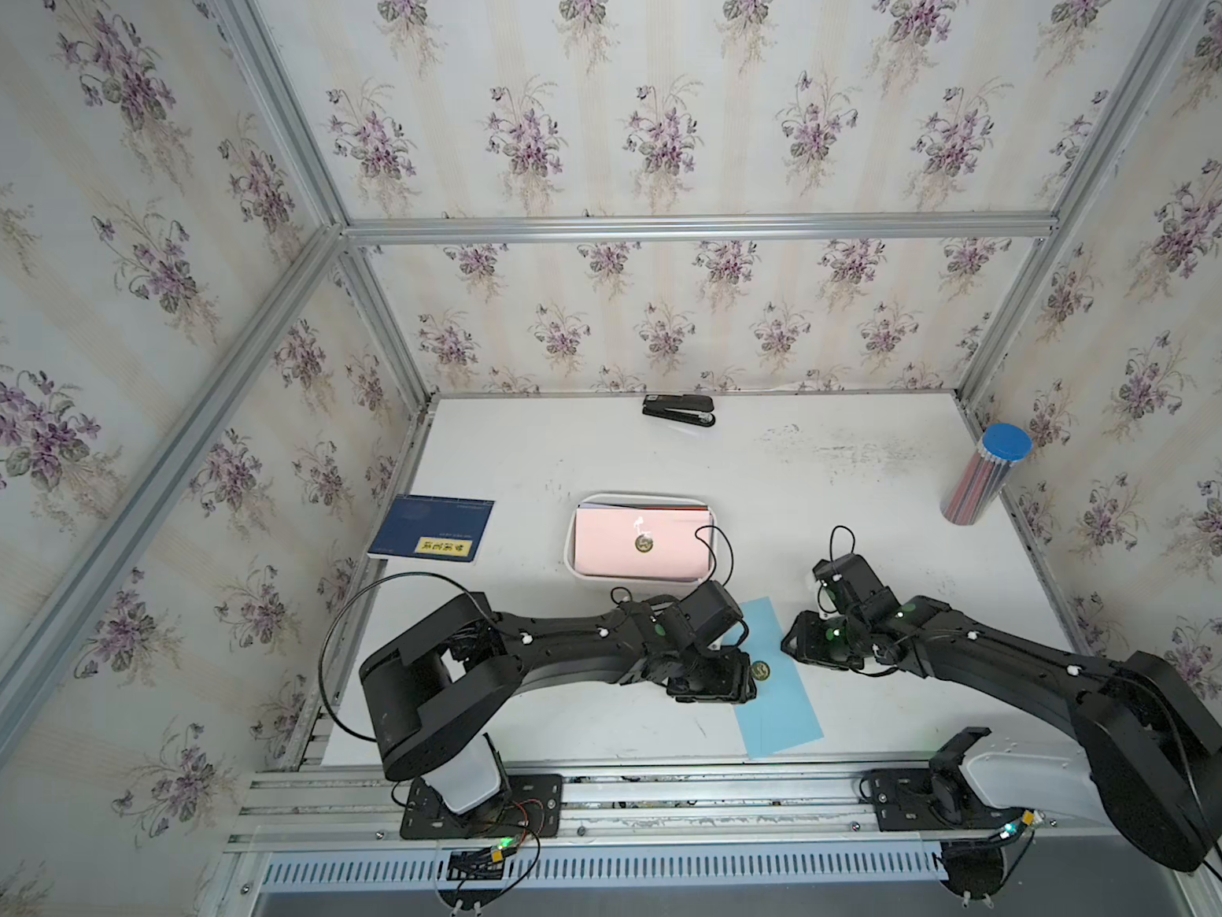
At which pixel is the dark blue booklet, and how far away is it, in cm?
(417, 526), 103.1 cm
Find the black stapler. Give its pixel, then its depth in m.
(697, 408), 1.186 m
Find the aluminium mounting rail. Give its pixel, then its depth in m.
(718, 844), 0.728 m
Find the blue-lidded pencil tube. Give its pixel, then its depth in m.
(1002, 445), 0.892 m
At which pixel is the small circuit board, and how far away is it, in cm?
(476, 861), 71.6 cm
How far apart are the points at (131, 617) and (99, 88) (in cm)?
54.3
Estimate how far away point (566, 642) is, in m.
0.525
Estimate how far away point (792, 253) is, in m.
1.035
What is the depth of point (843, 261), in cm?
106.0
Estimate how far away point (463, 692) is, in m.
0.439
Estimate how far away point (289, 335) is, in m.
0.875
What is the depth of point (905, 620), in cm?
64.2
